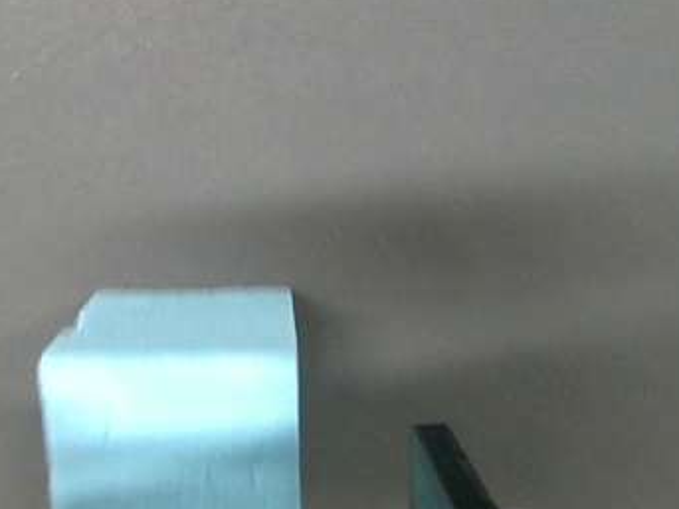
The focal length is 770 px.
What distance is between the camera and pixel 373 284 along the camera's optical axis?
22.4 cm

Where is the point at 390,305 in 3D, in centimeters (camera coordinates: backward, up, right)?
(-22.6, -1.4, 1.4)

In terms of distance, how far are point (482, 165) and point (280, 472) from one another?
103mm

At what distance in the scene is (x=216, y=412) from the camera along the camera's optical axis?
0.537 feet

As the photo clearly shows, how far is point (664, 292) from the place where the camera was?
0.231m

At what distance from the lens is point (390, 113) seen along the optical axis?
21.5cm

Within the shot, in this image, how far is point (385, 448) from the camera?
0.769 ft

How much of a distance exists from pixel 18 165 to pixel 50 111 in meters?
0.018

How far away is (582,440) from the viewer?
0.238 m

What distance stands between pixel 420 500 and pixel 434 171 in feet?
0.321

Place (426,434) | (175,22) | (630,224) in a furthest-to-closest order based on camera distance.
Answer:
1. (630,224)
2. (175,22)
3. (426,434)

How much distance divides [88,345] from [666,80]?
0.168 meters

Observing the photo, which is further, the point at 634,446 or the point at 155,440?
the point at 634,446

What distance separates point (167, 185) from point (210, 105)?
0.084 feet

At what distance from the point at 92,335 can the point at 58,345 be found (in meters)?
0.011

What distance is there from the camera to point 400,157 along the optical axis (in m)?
0.218

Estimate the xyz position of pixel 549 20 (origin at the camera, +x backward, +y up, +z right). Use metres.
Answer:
(-0.213, 0.064, 0.057)

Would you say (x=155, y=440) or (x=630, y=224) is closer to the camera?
(x=155, y=440)

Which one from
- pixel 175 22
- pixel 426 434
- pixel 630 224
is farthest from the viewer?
pixel 630 224

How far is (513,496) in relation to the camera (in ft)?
0.787

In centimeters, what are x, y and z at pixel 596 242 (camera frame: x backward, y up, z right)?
(-22.7, 0.4, 7.1)

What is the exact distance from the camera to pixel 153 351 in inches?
6.47

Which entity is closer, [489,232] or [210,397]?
[210,397]
